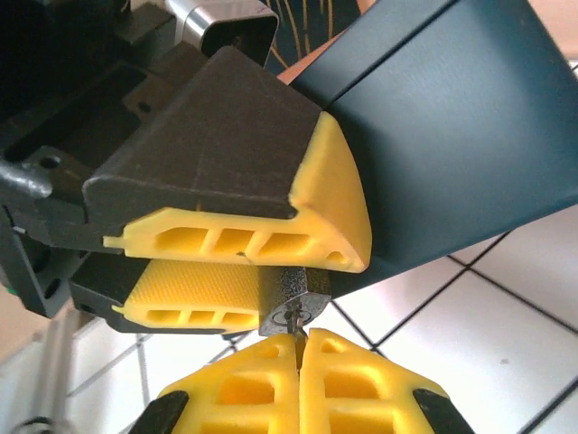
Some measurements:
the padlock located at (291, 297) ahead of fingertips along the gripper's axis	8 mm
